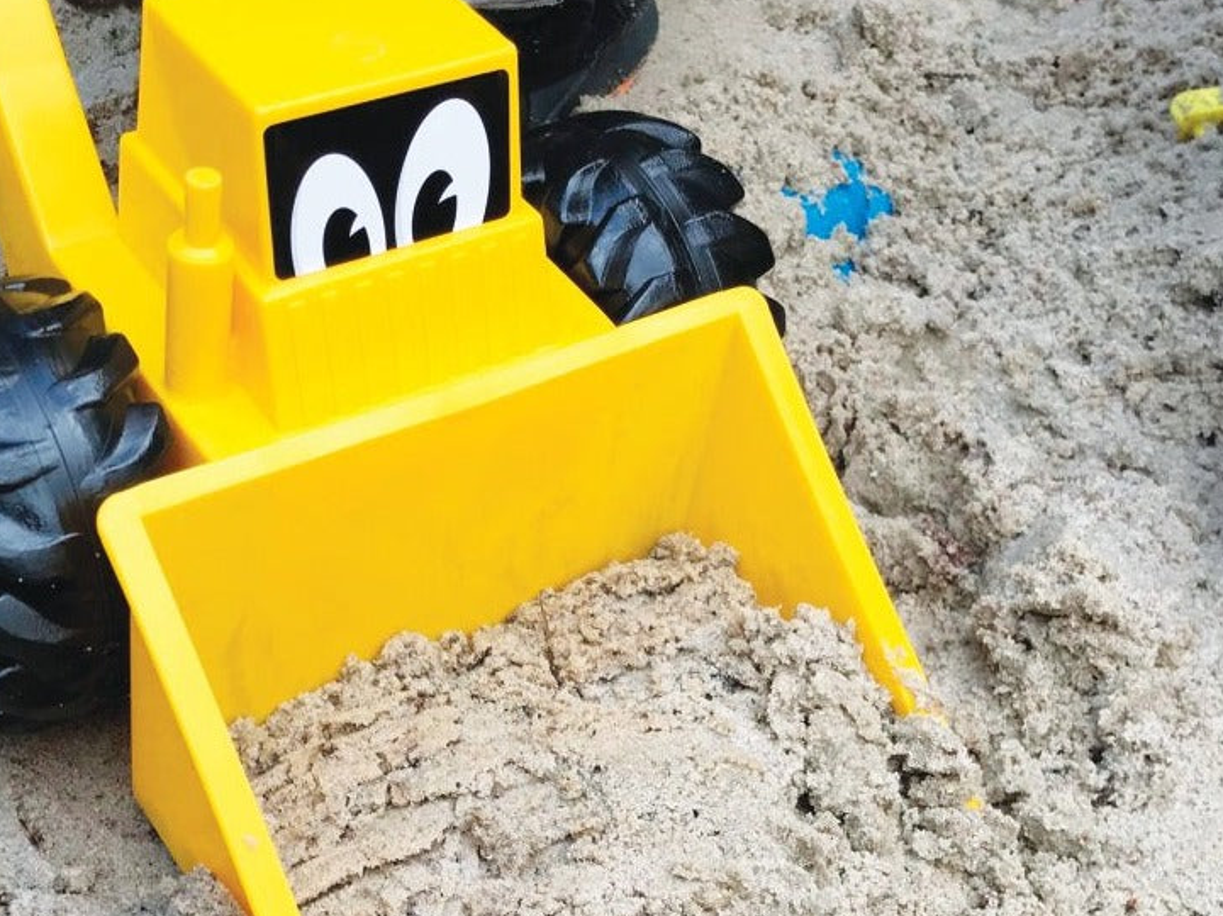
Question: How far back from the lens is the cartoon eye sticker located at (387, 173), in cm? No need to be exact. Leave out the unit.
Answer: 80

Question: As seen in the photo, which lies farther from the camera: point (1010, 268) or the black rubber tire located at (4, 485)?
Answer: point (1010, 268)

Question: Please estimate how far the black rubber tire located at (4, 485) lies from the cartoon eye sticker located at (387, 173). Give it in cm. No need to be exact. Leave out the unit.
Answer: 16

